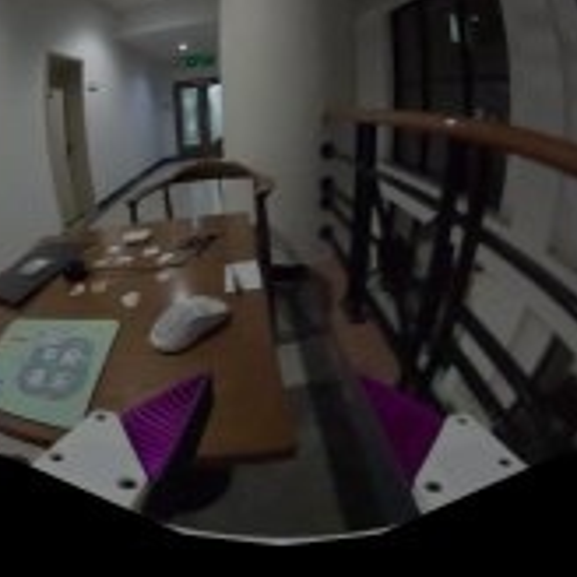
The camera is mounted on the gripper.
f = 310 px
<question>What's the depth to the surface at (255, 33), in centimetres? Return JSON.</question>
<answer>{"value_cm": 120.8}</answer>
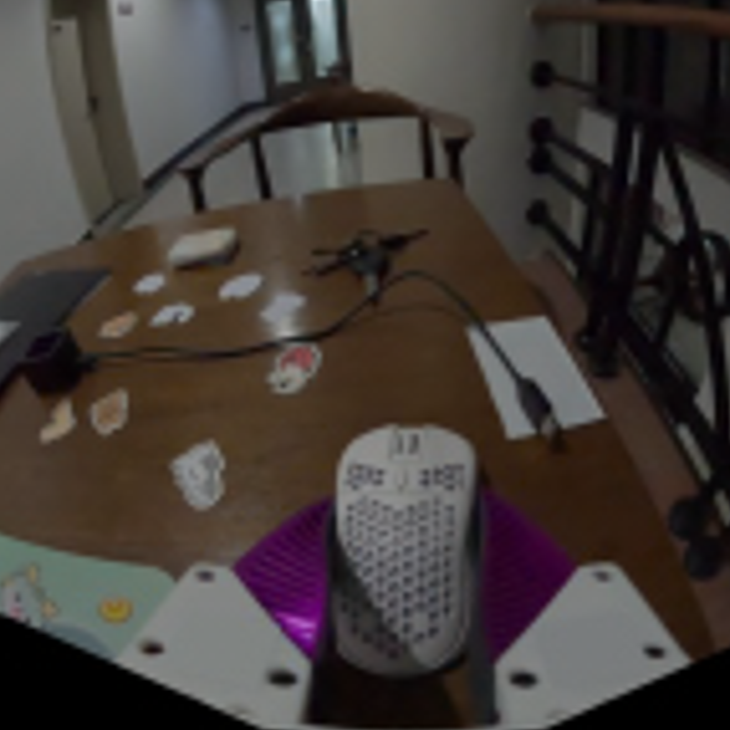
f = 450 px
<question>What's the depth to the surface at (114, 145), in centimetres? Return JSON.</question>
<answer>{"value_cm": 289.1}</answer>
